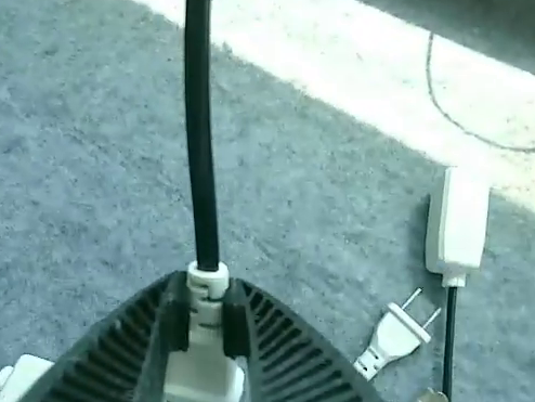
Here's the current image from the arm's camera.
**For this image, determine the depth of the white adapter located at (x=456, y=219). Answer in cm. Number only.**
22.9

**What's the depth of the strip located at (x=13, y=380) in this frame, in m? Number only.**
0.206

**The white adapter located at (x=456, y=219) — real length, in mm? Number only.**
57

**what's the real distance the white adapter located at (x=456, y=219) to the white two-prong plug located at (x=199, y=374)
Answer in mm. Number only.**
155

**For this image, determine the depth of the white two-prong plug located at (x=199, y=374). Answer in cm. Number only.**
12.7

